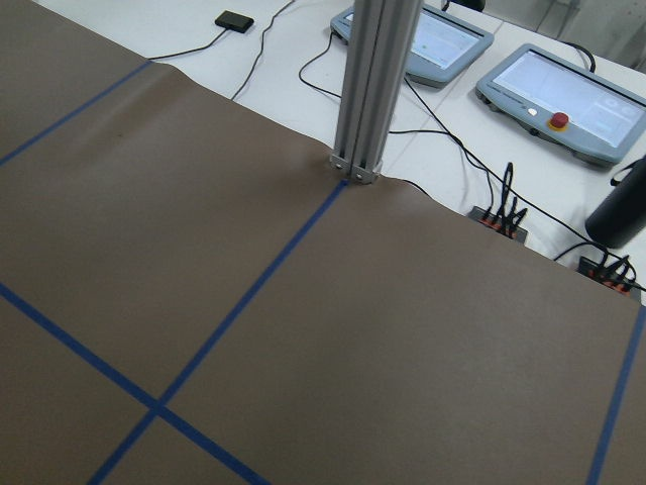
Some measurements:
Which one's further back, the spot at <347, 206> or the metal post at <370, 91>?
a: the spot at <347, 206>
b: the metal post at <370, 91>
a: the spot at <347, 206>
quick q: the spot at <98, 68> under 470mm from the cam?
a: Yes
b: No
b: No
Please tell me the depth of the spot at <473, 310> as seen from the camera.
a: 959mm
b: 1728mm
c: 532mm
c: 532mm
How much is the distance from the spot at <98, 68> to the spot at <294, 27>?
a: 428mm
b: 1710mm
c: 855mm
a: 428mm
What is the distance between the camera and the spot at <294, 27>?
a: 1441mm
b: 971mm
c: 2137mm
b: 971mm
